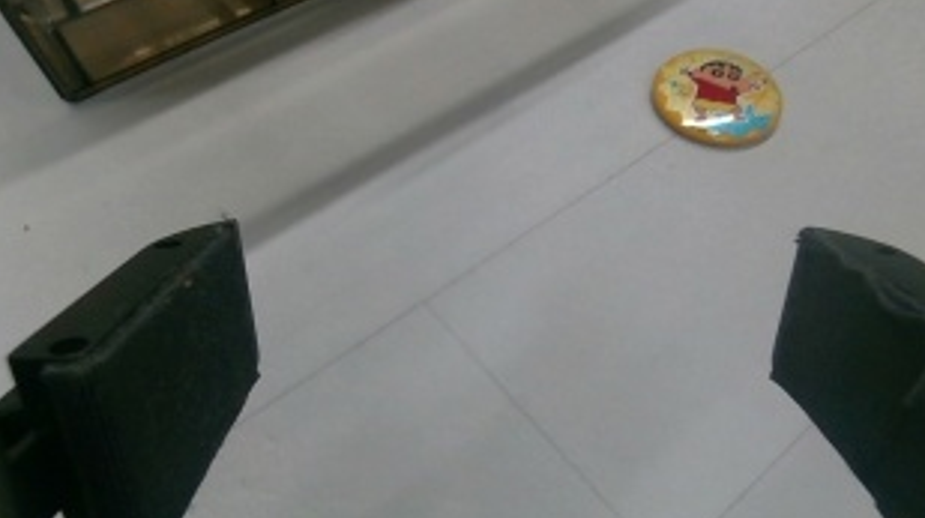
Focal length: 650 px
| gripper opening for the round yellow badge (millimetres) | 42 |
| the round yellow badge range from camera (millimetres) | 220 |
